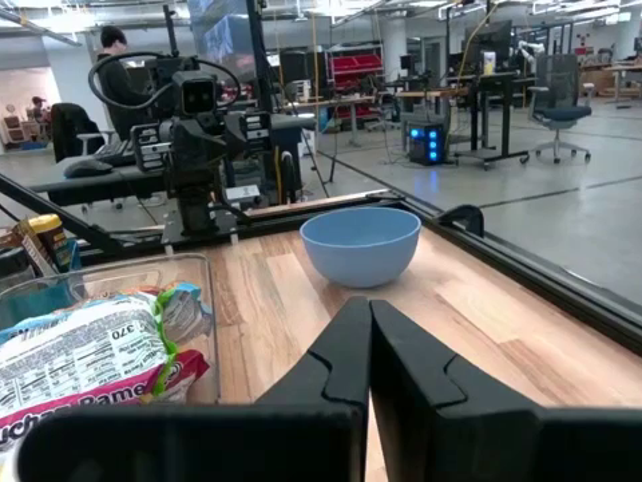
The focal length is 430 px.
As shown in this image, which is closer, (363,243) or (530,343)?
(530,343)

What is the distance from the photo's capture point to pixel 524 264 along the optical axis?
521 mm

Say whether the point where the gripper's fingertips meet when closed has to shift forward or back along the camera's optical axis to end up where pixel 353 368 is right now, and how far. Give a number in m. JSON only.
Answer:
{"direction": "back", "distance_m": 0.041}

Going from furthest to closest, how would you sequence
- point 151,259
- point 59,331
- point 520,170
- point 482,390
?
point 520,170 → point 151,259 → point 59,331 → point 482,390

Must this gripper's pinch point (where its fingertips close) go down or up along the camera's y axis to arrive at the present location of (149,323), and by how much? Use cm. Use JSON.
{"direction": "down", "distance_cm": 3.2}

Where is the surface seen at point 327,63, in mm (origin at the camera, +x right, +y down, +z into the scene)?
(76, -2147, 5260)

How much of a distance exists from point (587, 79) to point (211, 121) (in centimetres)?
625.6

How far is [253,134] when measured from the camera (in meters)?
0.60

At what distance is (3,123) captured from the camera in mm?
4565

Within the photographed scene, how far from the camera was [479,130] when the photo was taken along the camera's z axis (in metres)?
5.34

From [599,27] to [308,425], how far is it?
6.50 metres

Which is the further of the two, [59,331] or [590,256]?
[590,256]

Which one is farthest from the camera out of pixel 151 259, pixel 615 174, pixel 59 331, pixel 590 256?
pixel 615 174

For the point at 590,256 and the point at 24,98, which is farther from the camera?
the point at 24,98

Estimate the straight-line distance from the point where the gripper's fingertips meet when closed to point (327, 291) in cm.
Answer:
43.1

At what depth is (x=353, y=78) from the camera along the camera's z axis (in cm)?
538.7

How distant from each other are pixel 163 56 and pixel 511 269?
542 millimetres

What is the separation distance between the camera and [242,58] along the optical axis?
41.63 inches

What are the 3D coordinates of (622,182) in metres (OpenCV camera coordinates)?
(2.681, -0.517, 3.781)

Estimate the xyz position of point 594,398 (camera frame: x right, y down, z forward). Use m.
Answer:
(0.209, 0.120, 0.325)

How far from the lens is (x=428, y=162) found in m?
5.11

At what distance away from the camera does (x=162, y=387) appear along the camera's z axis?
0.24 metres

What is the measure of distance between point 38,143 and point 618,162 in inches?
239.76

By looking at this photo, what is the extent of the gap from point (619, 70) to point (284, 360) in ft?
20.02

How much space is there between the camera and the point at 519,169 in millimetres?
4537

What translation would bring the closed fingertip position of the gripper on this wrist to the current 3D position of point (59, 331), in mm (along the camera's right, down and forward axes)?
(-170, 35, 154)

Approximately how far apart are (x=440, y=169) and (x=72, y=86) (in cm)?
407.0
